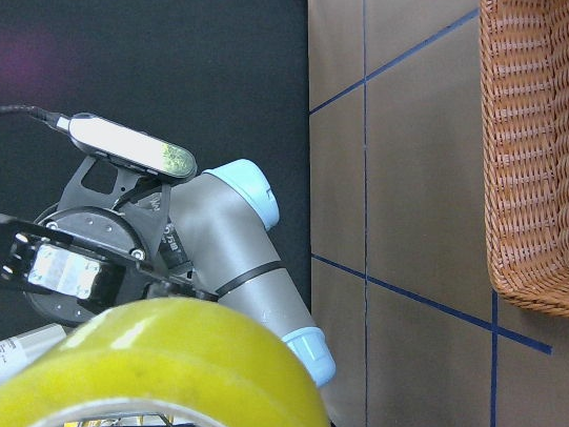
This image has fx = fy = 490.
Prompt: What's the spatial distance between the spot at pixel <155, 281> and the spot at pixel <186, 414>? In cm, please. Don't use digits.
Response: Twenty-two centimetres.

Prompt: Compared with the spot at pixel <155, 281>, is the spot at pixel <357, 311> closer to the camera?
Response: No.

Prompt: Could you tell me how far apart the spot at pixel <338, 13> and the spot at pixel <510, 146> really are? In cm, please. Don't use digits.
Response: Seventy-five centimetres.

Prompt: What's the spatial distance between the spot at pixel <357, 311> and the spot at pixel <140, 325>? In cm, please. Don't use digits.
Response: Ninety-seven centimetres.

